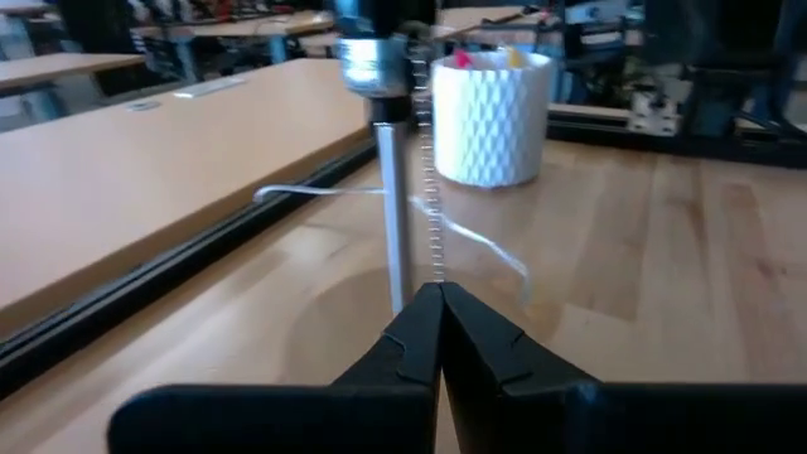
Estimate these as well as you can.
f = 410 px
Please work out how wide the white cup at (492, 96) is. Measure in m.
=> 0.113 m
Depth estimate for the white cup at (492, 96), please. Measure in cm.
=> 37.8 cm
